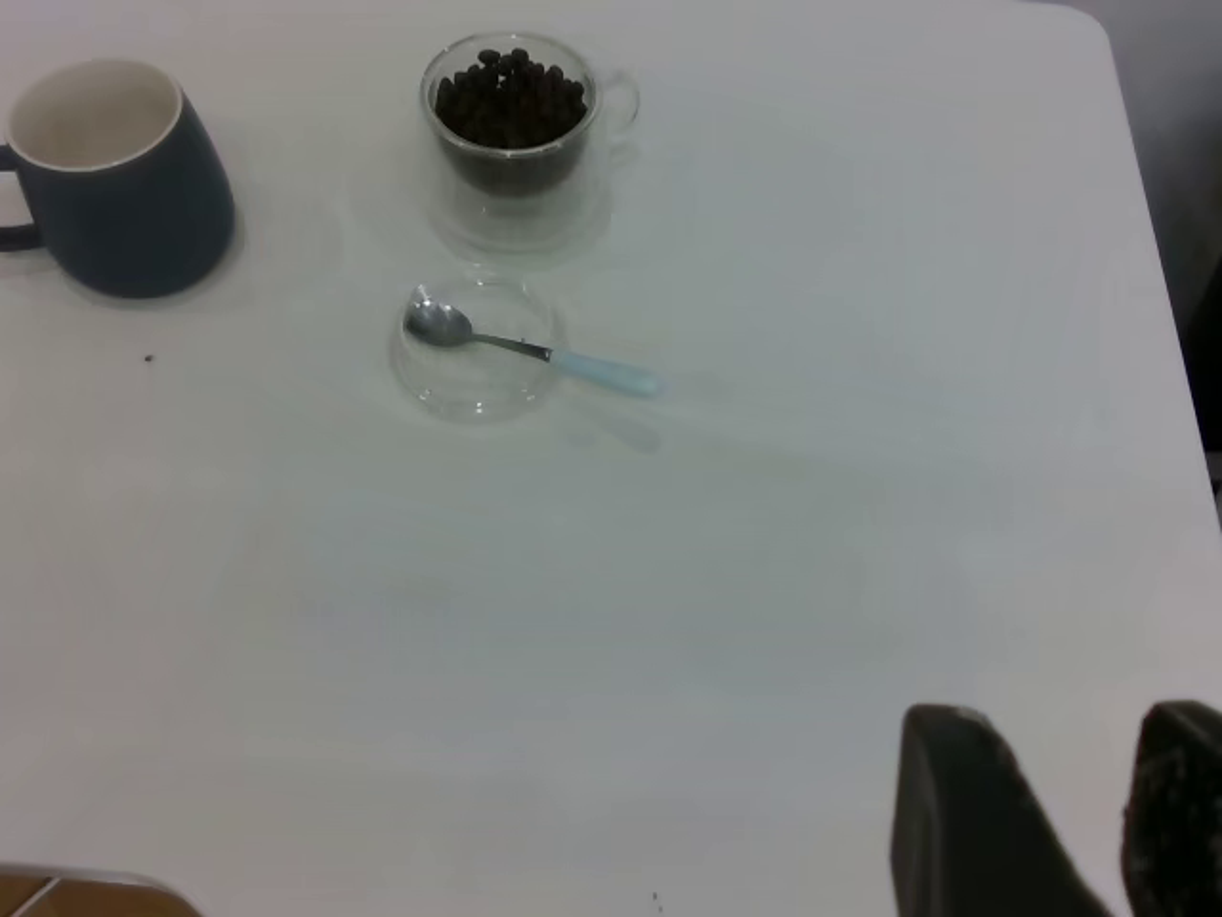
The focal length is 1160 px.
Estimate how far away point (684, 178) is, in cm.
64.0
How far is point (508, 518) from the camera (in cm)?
52.5
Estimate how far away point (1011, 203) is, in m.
0.635
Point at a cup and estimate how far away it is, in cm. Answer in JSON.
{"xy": [111, 157], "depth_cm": 55.4}
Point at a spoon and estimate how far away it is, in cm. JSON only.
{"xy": [434, 323], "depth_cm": 57.6}
